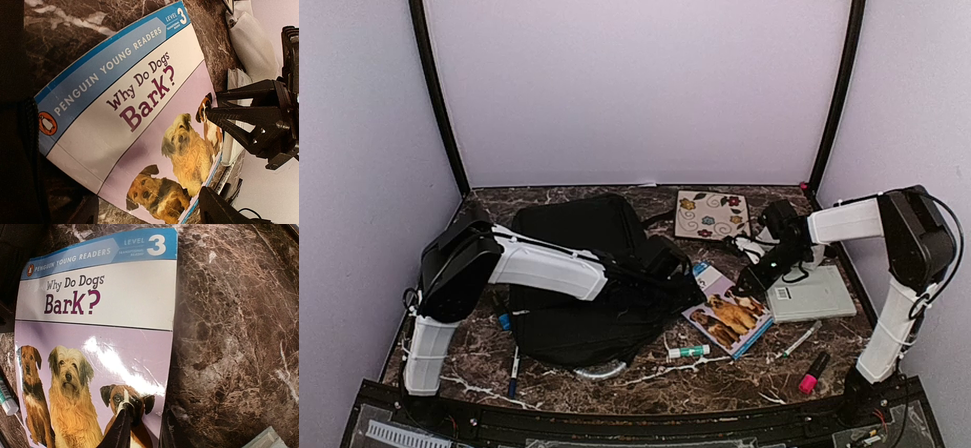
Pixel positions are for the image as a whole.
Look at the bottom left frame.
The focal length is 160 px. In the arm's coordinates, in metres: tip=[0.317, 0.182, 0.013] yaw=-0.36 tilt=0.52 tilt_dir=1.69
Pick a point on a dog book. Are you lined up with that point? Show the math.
Dog book: at (94, 341)
Where the gripper would land: (145, 417)
Gap right in the image ≈ -0.034 m
Gap up in the image ≈ 0.049 m
Image right, in the arm's axes = (cos(yaw), sin(yaw)) = (cos(-0.36), sin(-0.36)) = (0.936, -0.352)
Image up, in the arm's axes = (-sin(yaw), cos(yaw)) = (0.352, 0.936)
Move = gap right · image right + gap up · image up = -0.034 · (0.936, -0.352) + 0.049 · (0.352, 0.936) = (-0.015, 0.058) m
Target = tip + move = (0.317, 0.182) + (-0.015, 0.058) = (0.302, 0.240) m
Length of the move = √((-0.015)² + 0.058²) = 0.060 m
Lined up (within 0.02 m)? 0.060 ≥ 0.02, so no
